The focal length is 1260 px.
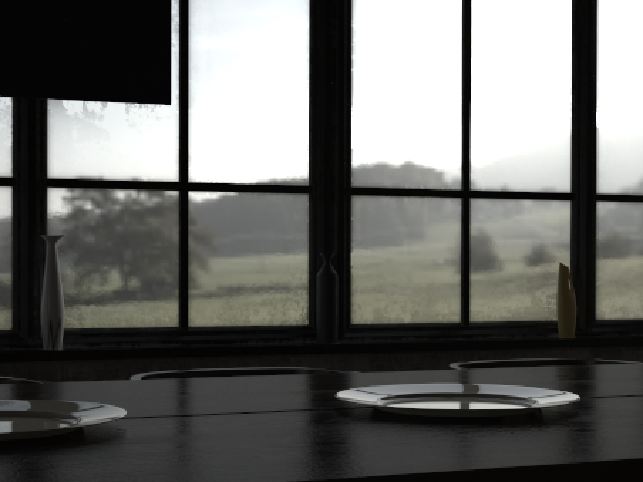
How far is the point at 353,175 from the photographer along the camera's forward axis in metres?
5.00

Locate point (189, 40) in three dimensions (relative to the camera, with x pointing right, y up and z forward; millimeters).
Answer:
(-492, 751, 4764)

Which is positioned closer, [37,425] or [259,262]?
[37,425]

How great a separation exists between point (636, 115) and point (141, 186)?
7.27 feet

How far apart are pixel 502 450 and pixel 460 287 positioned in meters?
3.09

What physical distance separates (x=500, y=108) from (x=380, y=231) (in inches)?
29.3

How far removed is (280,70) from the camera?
4892 mm

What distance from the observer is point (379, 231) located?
16.5 feet

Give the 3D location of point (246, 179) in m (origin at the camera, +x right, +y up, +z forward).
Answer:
(-0.28, 0.23, 4.84)

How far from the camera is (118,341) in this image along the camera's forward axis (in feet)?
15.1

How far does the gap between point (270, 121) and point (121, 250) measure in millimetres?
765

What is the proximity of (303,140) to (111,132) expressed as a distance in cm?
75

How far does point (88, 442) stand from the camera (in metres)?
2.17

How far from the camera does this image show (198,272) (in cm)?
476

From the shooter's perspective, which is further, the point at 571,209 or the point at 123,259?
the point at 571,209

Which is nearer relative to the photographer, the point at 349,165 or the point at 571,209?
the point at 349,165

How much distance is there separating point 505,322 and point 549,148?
760mm

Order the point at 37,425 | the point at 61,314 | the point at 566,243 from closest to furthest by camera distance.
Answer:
the point at 37,425, the point at 61,314, the point at 566,243

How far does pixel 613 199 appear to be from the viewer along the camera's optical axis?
17.8 ft

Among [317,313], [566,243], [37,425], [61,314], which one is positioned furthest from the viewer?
[566,243]

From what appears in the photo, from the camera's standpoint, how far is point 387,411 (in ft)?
8.62

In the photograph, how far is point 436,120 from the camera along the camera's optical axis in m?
5.13

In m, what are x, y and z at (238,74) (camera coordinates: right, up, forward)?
(-0.32, 0.63, 4.83)
